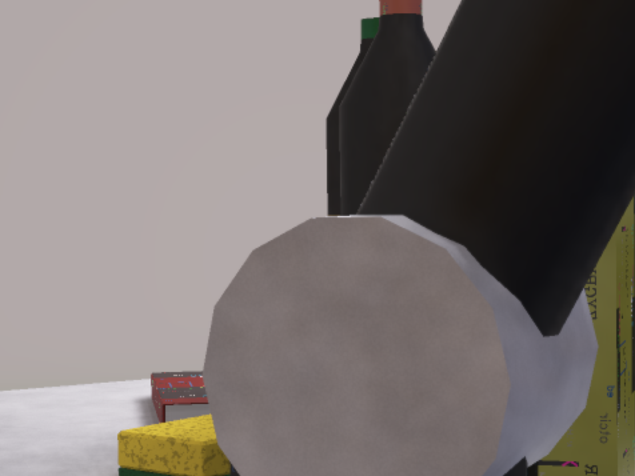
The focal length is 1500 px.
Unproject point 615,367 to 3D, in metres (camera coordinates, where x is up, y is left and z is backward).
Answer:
(-0.066, -0.151, -0.759)

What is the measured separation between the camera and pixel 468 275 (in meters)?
0.480

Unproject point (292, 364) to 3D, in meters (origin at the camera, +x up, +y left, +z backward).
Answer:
(-0.043, 0.008, -0.504)

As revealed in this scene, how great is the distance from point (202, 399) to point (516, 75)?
66.6cm

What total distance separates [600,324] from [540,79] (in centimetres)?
30.0

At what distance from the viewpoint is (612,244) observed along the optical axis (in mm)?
757

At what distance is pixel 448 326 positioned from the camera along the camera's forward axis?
1.578ft

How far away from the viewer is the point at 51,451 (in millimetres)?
1016

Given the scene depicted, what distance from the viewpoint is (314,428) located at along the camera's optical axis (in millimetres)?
502

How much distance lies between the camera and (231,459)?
515mm

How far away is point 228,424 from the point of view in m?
0.515

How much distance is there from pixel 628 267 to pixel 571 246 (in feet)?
1.067

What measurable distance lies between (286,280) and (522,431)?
0.094m

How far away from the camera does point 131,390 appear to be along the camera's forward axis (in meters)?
1.330

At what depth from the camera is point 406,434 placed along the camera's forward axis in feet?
1.602

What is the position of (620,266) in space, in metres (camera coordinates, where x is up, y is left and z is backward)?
(-0.015, -0.158, -0.779)
